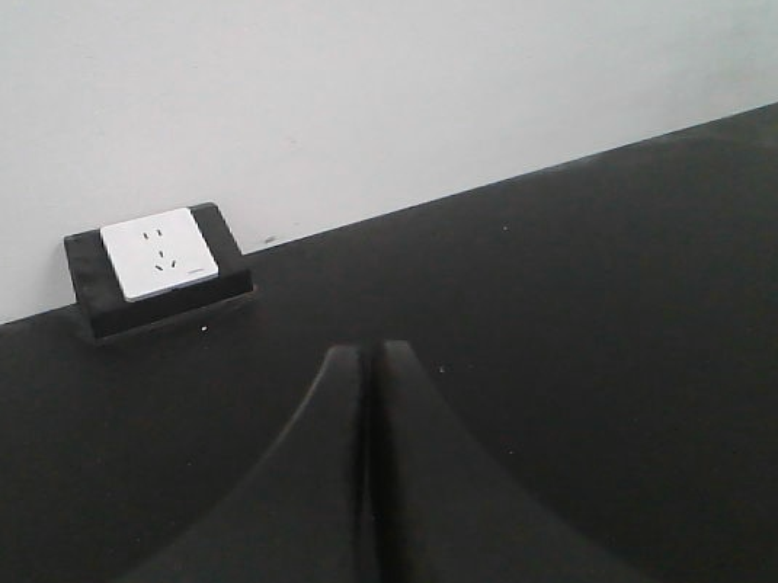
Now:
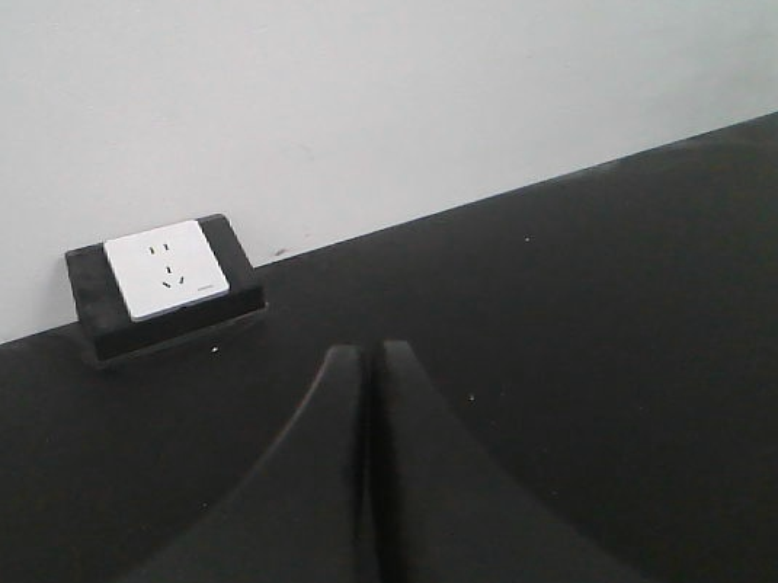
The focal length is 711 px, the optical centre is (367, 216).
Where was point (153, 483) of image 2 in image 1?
[144, 448]
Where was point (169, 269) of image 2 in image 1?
[162, 254]
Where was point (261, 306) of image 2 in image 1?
[249, 289]
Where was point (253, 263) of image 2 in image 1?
[243, 250]
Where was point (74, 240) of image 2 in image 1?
[72, 226]
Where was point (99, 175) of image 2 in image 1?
[96, 164]
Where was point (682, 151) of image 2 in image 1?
[662, 146]
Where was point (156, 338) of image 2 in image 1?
[149, 317]
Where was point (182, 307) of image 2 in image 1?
[173, 289]
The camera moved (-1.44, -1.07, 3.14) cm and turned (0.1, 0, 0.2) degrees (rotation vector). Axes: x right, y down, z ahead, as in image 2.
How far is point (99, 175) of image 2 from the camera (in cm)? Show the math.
In image 1: (96, 164)
Lens distortion: small
Corrected for the turn = (96, 164) rotated by (-0.1, 0, -0.2) degrees = (96, 166)
Disparity in y = 166 − 175 = -9 px, too small to triangulate
Depth ≈ 62.9 cm
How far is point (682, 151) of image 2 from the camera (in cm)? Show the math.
In image 1: (662, 146)
Lens distortion: small
Corrected for the turn = (662, 146) rotated by (-0.1, 0, -0.2) degrees = (662, 146)
Disparity in x = 662 − 682 = -20 px
Pixels from centre = 662 − 367 = 295 px
Depth = (focal length × move right − pixels from centre × move ahead) ÷ disparity = (711 × (-1.44) − 295 × 3.14) ÷ (-20) = (-1023.84 − 926.3) ÷ (-20) = -1950.14 ÷ (-20) = 97.5 cm
